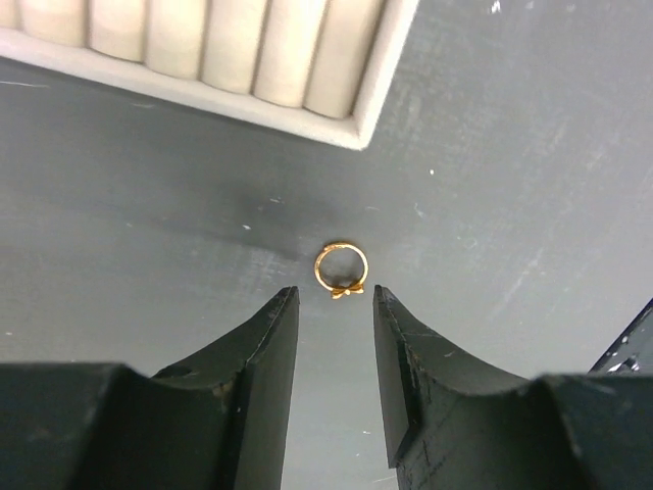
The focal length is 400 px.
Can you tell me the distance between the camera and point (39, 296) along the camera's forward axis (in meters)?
0.16

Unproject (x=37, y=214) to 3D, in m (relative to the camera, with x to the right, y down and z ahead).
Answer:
(-0.109, -0.011, 0.146)

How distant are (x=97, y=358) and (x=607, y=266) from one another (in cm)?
23.7

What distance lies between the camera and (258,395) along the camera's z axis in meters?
0.07

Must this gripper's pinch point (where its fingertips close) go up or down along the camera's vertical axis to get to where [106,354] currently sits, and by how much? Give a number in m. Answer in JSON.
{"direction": "down", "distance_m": 0.031}

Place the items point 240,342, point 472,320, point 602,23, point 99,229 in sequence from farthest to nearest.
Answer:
point 472,320, point 99,229, point 602,23, point 240,342

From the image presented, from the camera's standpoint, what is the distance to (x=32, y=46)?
0.318 feet

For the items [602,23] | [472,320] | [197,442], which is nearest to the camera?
[197,442]

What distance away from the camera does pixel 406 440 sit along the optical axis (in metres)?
0.08

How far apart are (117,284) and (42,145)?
5.9cm

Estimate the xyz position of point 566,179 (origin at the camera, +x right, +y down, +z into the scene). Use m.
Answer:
(0.092, -0.026, 0.154)

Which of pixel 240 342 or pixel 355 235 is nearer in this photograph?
pixel 240 342

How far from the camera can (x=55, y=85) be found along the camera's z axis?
4.91 inches

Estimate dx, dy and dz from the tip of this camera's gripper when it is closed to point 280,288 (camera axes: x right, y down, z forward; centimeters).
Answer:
(-2.3, -0.1, 2.2)

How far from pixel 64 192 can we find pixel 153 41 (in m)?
0.07

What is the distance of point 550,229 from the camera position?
0.17 meters

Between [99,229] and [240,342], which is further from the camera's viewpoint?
[99,229]

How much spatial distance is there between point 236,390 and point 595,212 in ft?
0.54

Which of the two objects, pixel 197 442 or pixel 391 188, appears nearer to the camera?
pixel 197 442

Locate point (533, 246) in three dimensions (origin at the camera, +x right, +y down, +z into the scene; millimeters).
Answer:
(86, 0, 169)

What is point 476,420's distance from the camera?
0.152 ft

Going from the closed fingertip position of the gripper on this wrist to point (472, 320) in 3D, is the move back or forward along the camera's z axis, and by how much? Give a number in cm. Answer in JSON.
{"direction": "forward", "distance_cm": 3.9}

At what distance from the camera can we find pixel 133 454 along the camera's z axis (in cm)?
3.8

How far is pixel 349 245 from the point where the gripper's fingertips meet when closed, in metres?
0.02

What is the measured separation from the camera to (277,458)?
0.322 feet

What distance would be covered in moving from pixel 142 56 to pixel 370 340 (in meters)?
0.14

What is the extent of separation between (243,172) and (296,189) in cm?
2.0
